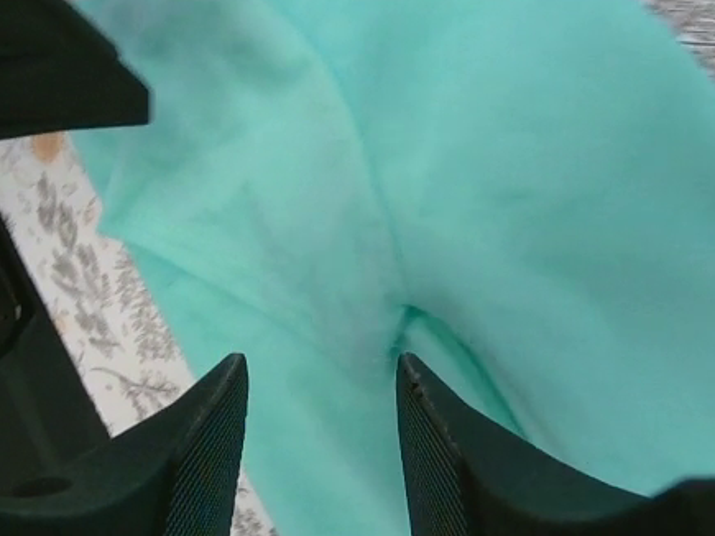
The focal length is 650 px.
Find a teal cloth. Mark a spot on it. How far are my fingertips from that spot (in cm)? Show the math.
Where the fingertips would meet: at (319, 368), depth ~ 14.9 cm
Teal cloth: at (429, 138), depth ~ 21.8 cm
Forward = object depth - fingertip depth = 21.8 - 14.9 = 6.9 cm
Right of the fingertips ~ 3.6 cm
Down from the fingertips ~ -6.8 cm
Distance = sqrt(forward**2 + right**2 + down**2) = sqrt(6.9**2 + 3.6**2 + (-6.8)**2) = 10.3 cm
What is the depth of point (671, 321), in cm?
17.8
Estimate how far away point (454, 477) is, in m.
0.08
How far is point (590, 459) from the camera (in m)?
0.19
